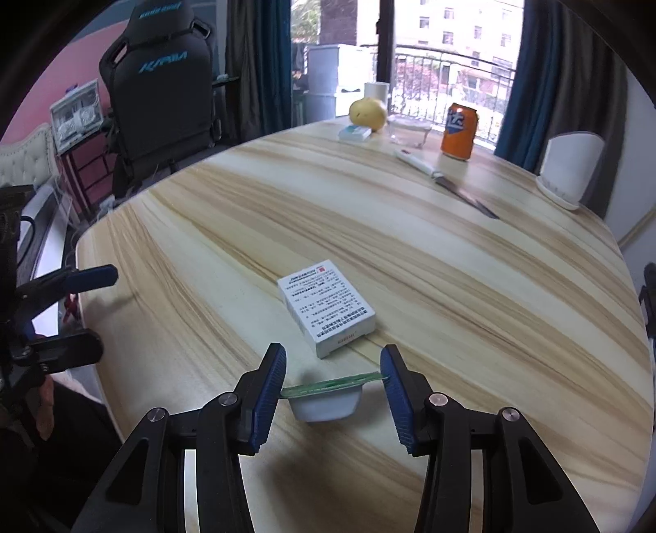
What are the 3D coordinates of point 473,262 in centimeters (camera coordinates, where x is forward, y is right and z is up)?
(20.3, 12.6, 2.0)

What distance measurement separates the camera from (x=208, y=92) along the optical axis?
812 mm

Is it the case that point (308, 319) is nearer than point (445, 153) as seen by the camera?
Yes

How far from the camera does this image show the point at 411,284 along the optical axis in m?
0.184

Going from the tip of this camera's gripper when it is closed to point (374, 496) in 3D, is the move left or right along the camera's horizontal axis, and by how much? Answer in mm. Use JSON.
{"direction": "right", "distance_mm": 19}

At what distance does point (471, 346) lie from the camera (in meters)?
0.147

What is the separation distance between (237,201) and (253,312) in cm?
16.5

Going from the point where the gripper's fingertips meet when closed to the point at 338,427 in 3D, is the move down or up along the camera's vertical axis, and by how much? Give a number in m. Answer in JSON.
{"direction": "down", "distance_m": 0.037}

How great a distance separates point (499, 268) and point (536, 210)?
8.58 inches

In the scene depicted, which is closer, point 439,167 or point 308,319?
point 308,319

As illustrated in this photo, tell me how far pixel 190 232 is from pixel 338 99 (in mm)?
2048

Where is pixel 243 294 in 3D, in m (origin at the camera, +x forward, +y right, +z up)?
(0.175, -0.066, -0.007)

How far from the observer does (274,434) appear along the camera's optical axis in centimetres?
11.2

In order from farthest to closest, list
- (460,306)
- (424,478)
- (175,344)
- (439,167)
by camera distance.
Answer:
1. (439,167)
2. (460,306)
3. (175,344)
4. (424,478)

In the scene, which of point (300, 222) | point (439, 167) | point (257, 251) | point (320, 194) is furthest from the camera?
point (439, 167)

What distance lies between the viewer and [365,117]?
45.1cm

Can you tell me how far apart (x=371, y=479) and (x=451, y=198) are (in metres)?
0.306

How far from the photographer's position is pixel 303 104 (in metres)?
1.842

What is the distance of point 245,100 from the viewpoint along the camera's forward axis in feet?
5.054

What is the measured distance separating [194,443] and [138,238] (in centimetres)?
26.7

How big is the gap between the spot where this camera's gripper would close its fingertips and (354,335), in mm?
20

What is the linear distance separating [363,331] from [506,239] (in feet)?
0.681

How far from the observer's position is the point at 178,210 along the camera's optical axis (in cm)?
26.1

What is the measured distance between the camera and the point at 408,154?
1.159 ft

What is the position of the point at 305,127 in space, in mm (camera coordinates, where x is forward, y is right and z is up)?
(512, -69, 371)

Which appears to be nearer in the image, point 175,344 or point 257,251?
point 175,344

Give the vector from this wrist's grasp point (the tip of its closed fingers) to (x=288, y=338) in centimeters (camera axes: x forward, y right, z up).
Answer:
(2.3, -2.9, 0.3)
